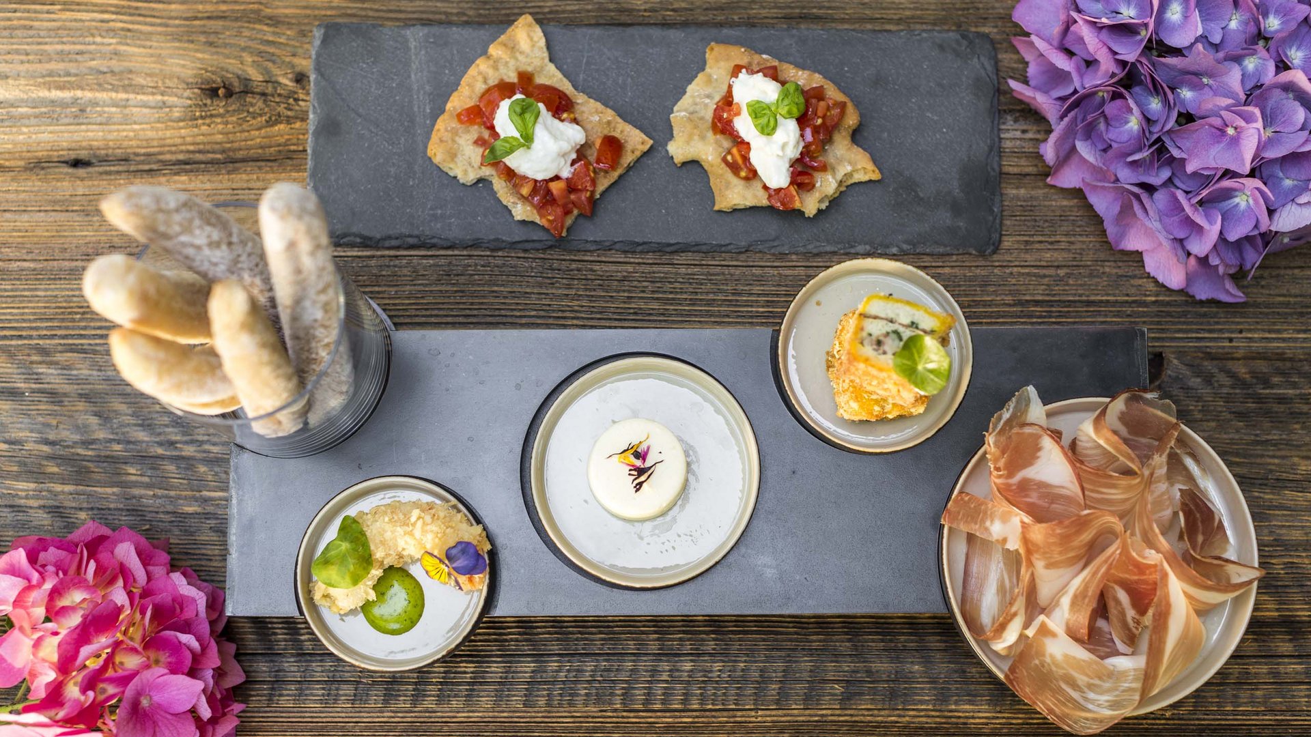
Out of the small ceramic bowl seen at (700, 496) and the crispy flatbread crust seen at (506, 67), which is closer in? The small ceramic bowl.
how far is the spot at (820, 370) from the small ceramic bowl seen at (700, 496) in real life
Measure in centimetres. 11.1 centimetres.
Which object lies further away from the lens, the spot at (462, 49) or the large round platter seen at (1212, 620)? The spot at (462, 49).
What's the depth of the spot at (820, 370) in this frame, in centimetres? 60.3 centimetres.
Which of these two is further from the camera: the spot at (505, 503), the breadstick seen at (307, 293)? The spot at (505, 503).
For the log: distance between the platter with ham seen at (1098, 557) and the large round platter seen at (1212, 620), in centimetres? 9.3 centimetres.
Check whether the distance from the camera to the platter with ham seen at (1098, 557) is below 90 centimetres. Return a boolean. True
